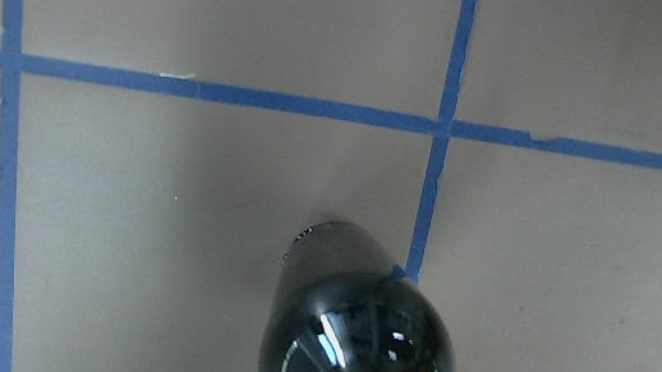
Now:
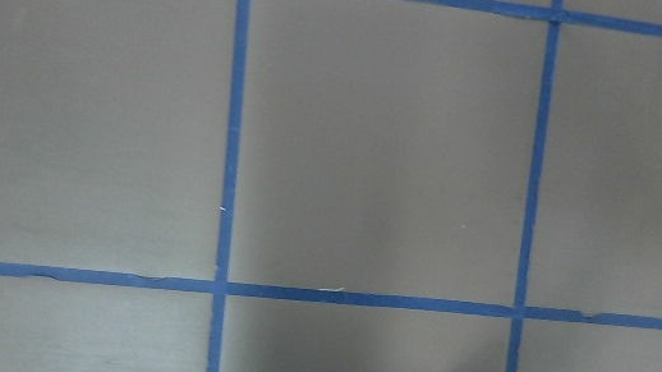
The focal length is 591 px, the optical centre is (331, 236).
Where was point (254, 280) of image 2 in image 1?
[61, 54]
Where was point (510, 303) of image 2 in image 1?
[433, 115]
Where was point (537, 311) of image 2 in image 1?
[470, 128]
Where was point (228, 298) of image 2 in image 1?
[23, 77]
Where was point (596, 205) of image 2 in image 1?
out of view
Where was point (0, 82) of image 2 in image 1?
out of view
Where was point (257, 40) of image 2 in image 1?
out of view
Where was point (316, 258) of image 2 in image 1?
[152, 26]
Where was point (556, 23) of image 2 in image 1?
out of view
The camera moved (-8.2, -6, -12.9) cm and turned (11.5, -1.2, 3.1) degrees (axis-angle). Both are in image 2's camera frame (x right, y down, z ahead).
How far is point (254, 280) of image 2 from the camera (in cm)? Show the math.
Same point in image 1: (61, 54)
Lens distortion: small
Corrected for the turn = (61, 54) rotated by (-11.5, 1.2, -3.1) degrees = (80, 193)
Disparity in x = 80 − 254 = -174 px
Pixels from centre = 80 − 331 = -251 px
Depth = (focal length × move right − pixels from centre × move ahead) / disparity = (591 × (-8.2) − (-251) × (-12.9)) / (-174) = (-4846.2 − 3237.9) / (-174) = -8084.1 / (-174) = 46.5 cm
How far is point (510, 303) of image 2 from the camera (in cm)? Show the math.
Same point in image 1: (433, 115)
Lens distortion: small
Corrected for the turn = (433, 115) rotated by (-11.5, 1.2, -3.1) degrees = (440, 229)
Disparity in y = 229 − 303 = -74 px
Pixels from centre = 229 − 236 = -7 px
Depth = (focal length × move down − pixels from centre × move ahead) / disparity = (591 × (-6) − (-7) × (-12.9)) / (-74) = (-3546 − 90.3) / (-74) = -3636.3 / (-74) = 49.1 cm
